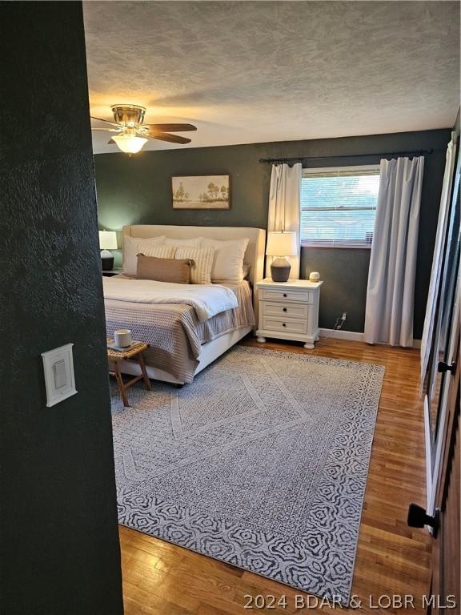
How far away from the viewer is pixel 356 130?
3.87 metres

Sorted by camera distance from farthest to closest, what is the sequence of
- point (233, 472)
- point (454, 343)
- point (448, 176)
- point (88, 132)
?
point (448, 176), point (233, 472), point (454, 343), point (88, 132)

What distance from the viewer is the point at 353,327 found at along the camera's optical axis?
15.0ft

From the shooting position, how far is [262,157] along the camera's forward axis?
462 cm

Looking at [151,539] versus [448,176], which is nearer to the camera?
[151,539]

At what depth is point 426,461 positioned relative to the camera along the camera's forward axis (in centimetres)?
230

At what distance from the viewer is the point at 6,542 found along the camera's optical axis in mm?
778

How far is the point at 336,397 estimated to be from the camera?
3.15 metres

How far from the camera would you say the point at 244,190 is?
482cm

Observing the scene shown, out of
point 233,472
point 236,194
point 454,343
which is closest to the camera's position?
point 454,343

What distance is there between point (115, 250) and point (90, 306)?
5064 millimetres

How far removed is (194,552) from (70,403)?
1.18 m

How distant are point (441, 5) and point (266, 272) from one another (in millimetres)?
3422

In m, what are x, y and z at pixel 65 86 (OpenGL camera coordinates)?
(-0.36, 0.48, -0.84)

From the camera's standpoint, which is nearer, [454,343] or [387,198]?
[454,343]

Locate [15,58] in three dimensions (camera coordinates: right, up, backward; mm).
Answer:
(-410, 476, -728)

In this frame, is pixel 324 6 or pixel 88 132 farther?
pixel 324 6

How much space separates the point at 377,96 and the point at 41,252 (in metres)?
2.73

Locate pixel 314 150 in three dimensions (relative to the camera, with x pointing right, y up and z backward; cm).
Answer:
(96, 179, -436)

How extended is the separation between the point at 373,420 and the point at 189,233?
3258 millimetres

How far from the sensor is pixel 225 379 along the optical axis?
11.5 feet

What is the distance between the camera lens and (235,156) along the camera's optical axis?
477 centimetres

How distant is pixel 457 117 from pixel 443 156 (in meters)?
0.72
